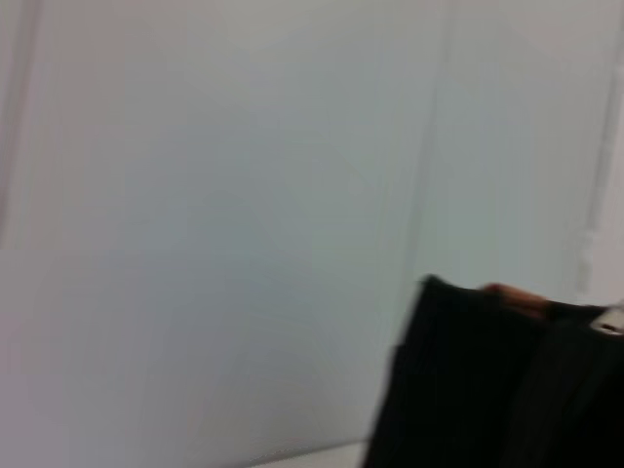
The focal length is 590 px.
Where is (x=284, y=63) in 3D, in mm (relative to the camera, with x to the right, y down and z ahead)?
(-17, -135, 466)

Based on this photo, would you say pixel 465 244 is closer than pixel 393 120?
No

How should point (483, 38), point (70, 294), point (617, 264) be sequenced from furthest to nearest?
point (617, 264), point (483, 38), point (70, 294)

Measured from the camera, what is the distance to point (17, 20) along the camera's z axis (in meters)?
0.339

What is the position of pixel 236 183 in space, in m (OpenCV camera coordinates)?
(-0.052, -0.040, 0.450)

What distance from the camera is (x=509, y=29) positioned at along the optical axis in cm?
66.8

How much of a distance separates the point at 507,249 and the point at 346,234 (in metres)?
0.282

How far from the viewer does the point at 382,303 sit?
58.3 cm

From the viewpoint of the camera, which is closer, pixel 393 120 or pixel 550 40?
pixel 393 120

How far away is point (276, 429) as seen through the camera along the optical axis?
20.17 inches

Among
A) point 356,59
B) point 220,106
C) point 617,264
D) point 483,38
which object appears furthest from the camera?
point 617,264

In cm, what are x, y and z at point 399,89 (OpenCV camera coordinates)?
(8.8, -13.9, 56.2)

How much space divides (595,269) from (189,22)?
0.698m

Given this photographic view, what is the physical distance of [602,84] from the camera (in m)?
0.822

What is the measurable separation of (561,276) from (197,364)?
57.7 cm

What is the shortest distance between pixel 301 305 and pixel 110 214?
0.189 m

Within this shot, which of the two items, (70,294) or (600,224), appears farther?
(600,224)

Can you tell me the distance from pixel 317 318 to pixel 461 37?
32.8cm

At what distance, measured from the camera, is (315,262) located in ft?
1.688

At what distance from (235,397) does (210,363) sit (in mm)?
41

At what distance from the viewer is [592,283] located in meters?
0.863

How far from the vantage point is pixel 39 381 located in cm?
37.4

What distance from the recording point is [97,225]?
1.257 ft
